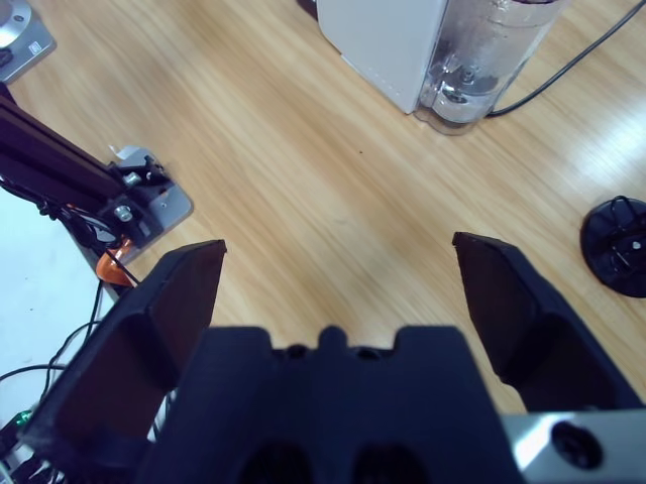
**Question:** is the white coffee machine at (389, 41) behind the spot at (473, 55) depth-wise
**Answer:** yes

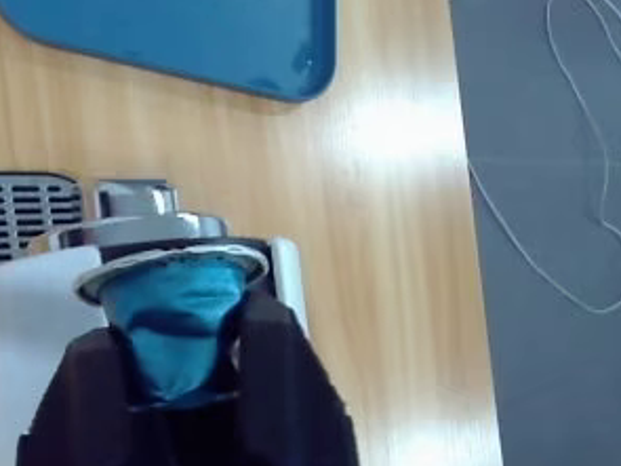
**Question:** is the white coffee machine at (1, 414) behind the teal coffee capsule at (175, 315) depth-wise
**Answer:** yes

